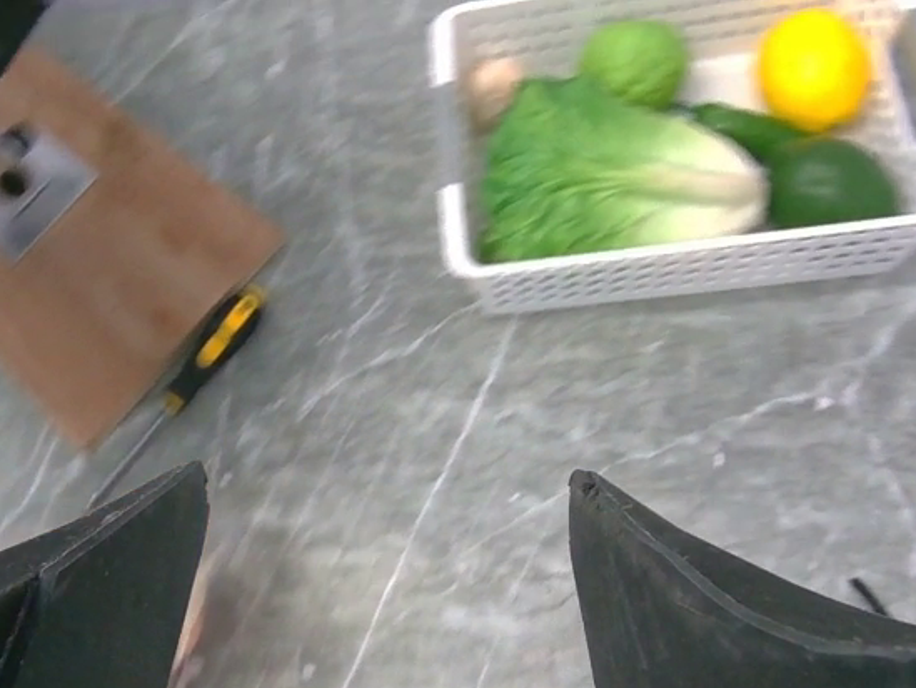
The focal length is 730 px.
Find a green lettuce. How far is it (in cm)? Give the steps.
Pixel: (611, 177)
Edge pixels: (485, 173), (739, 149)
Apparent size = √((739 - 485)² + (173 - 149)²) = 255 px
True size ≈ 15.5 cm
Distance from the camera = focal length · true size / apparent size = 730 · 15.5 / 255 = 44.4 cm
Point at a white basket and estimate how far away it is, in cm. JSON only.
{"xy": [821, 249], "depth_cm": 42.0}
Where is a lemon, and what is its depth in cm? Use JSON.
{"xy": [811, 65], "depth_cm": 46.2}
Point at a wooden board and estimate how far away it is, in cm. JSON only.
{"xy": [85, 313], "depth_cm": 56.2}
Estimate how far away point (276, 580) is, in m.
0.481
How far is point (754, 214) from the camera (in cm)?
44.3
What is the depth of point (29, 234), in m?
0.596
